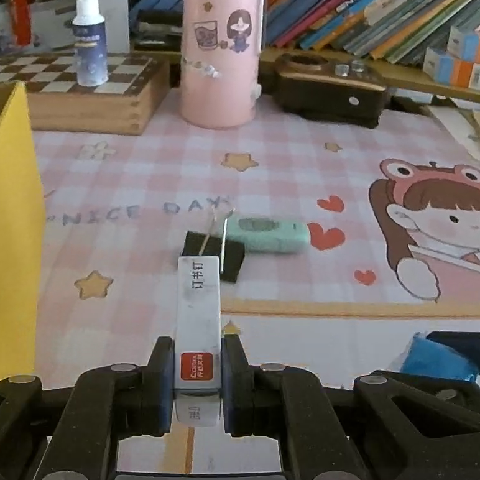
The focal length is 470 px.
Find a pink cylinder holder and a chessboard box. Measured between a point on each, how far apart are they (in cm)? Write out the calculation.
Pink cylinder holder: pixel (224, 49), depth ≈ 43.5 cm
Chessboard box: pixel (89, 86), depth ≈ 45.9 cm
Gap across the image ≈ 14.3 cm
Depth gap = 45.9 − 43.5 = 2.4 cm
Distance = √(gap across the image² + depth gap²) = √(14.3² + 2.4²) = 14.5 cm
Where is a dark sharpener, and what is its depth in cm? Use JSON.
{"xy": [331, 86], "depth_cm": 49.1}
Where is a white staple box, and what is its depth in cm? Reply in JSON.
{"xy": [199, 323], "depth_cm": 14.1}
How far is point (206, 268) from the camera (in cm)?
16.2
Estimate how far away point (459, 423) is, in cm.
7.1
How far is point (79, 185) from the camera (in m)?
0.40
